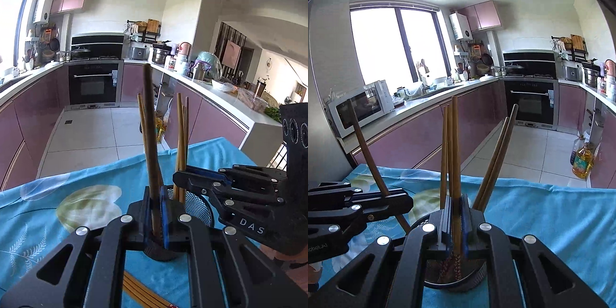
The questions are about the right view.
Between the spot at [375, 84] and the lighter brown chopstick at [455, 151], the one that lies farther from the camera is the spot at [375, 84].
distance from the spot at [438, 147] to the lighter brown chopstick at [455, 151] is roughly 40 inches
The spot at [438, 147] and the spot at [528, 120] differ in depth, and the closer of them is the spot at [438, 147].
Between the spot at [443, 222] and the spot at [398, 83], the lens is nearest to the spot at [443, 222].
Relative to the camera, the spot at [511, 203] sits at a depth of 10 inches.
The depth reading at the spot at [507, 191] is 11 inches.
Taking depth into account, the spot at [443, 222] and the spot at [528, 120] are 94 inches apart.
